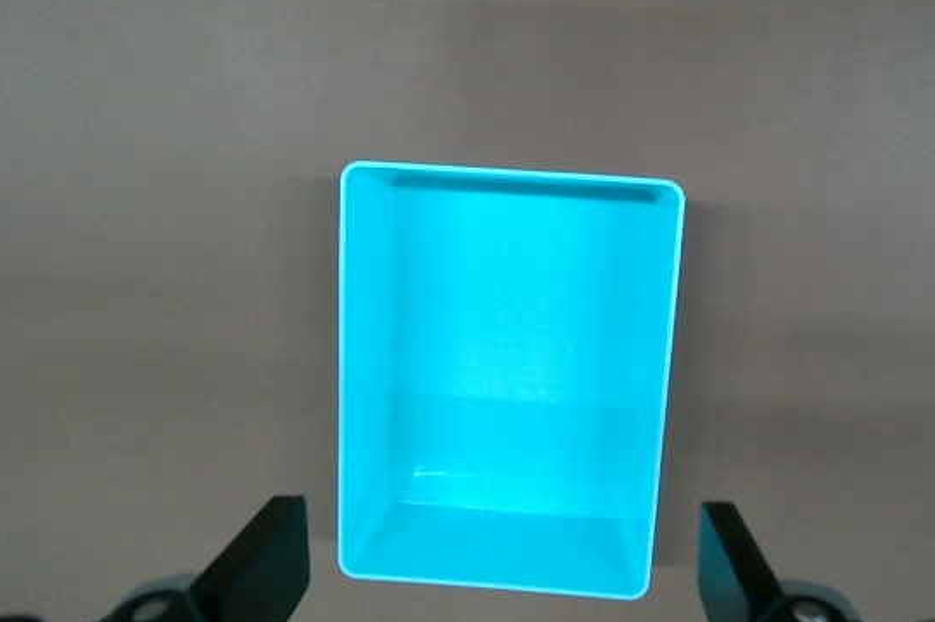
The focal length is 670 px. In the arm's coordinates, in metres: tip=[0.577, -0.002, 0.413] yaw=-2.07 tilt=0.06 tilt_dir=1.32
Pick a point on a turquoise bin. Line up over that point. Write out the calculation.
Turquoise bin: pixel (508, 296)
Going straight down, the gripper lands at: (562, 280)
Offset right in the picture: about -0.046 m
Offset up in the picture: about -0.014 m
Picture right, in the arm's axes = (cos(yaw), sin(yaw)) = (cos(-2.07), sin(-2.07)) = (-0.479, -0.878)
Picture up, in the arm's axes = (-sin(yaw), cos(yaw)) = (0.878, -0.479)
Move = offset right * picture right + offset up * picture up = -0.046 * (-0.479, -0.878) + (-0.014) * (0.878, -0.479) = (0.010, 0.047) m
Goal = tip + move = (0.577, -0.002) + (0.010, 0.047) = (0.587, 0.045) m
Length of the move = sqrt(0.010^2 + 0.047^2) = 0.048 m
Already lined up (within 0.02 m)? 0.048 >= 0.02, so no
